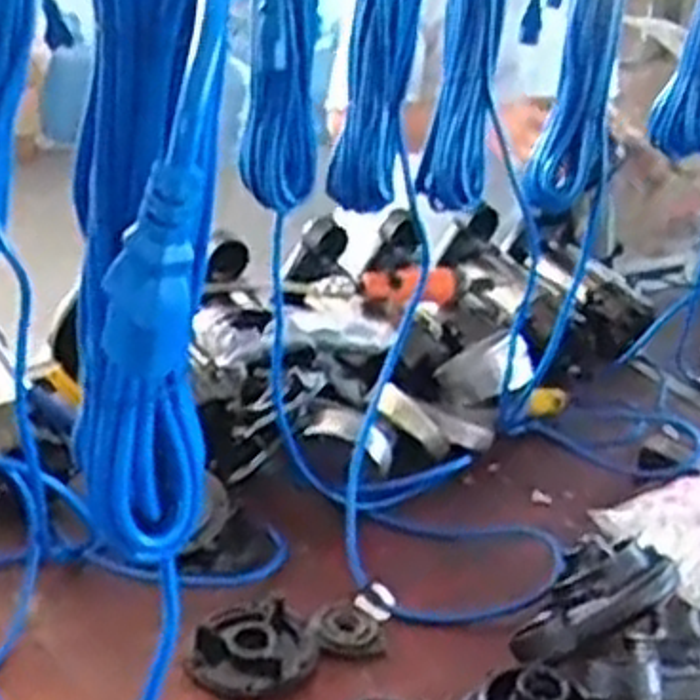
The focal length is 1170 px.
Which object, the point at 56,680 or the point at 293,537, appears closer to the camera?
the point at 56,680

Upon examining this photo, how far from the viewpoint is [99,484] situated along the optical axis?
52.4cm

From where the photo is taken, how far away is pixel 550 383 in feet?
4.751

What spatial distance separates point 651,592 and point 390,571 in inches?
11.32

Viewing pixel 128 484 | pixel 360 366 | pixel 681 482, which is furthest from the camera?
pixel 360 366

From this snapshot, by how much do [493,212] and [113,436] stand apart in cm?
115.3

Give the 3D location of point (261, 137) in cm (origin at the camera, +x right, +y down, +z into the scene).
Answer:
(-7.0, -16.9, 92.4)

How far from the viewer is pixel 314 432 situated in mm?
1163

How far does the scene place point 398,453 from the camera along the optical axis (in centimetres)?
120.2

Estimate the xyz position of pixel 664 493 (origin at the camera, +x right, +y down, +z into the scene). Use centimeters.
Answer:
(33.0, 15.0, 121.4)

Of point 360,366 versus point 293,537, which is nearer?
point 293,537

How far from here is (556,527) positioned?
1.215m

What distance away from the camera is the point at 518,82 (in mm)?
1742

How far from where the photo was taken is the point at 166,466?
53.3 centimetres

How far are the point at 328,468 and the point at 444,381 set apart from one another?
0.834 ft

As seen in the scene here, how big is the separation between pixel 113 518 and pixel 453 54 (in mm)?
636

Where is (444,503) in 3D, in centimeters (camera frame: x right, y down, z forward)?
(10.0, 16.0, 123.2)

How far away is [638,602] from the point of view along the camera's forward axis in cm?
96.4

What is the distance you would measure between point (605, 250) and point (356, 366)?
0.551 meters

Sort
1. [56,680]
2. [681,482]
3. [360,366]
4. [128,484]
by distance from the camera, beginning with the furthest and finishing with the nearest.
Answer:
[360,366] > [681,482] > [56,680] > [128,484]

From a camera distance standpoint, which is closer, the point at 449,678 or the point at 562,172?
the point at 449,678

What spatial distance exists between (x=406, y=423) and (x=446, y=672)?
0.307 meters

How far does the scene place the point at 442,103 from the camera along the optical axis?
1.040 m
